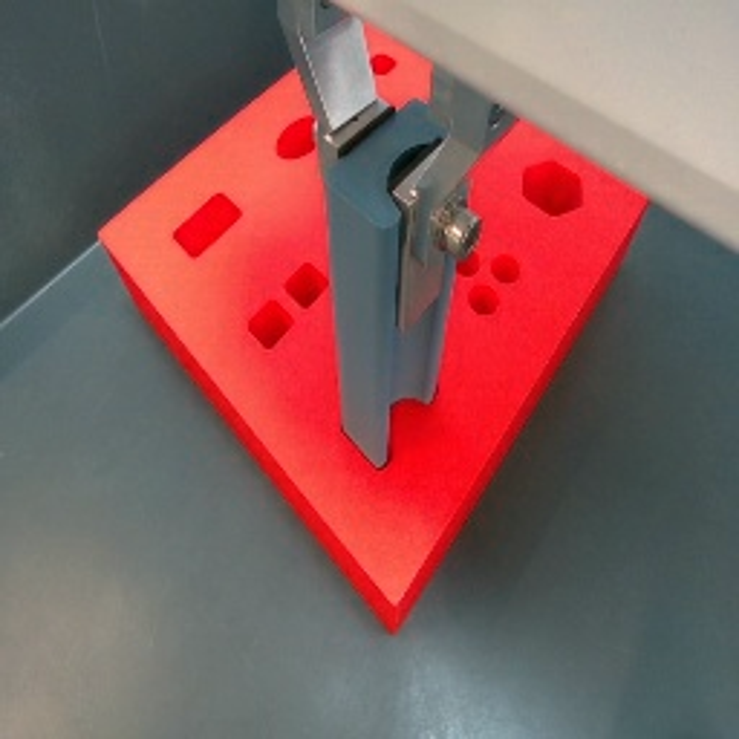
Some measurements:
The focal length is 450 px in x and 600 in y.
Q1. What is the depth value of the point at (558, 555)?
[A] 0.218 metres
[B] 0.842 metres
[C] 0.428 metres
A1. A

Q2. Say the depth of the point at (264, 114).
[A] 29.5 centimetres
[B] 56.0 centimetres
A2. A

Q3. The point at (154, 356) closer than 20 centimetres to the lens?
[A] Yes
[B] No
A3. B

